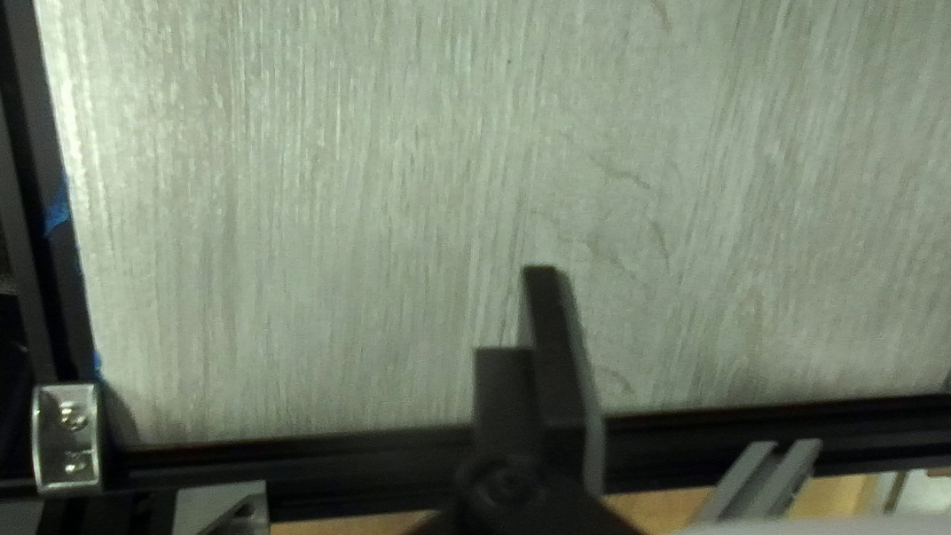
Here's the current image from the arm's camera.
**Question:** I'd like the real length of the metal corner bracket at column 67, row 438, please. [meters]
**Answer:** ~0.035 m

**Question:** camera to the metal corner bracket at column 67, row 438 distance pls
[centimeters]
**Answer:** ~30.4 cm

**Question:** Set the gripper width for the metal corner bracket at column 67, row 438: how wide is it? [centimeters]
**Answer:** ~2.1 cm

